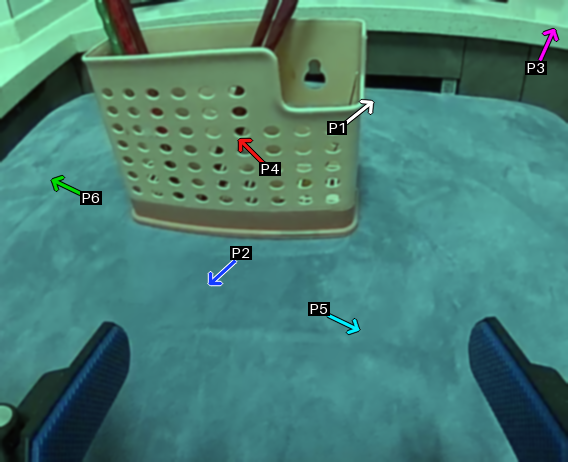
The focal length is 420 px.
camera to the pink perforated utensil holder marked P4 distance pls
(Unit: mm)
262 millimeters
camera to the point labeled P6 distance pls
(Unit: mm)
389 millimeters
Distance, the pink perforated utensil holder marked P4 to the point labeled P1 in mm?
248 millimeters
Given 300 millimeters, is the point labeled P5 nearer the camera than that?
yes
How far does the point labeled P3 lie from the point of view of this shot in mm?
519 millimeters
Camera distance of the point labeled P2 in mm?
287 millimeters
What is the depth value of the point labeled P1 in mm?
456 millimeters
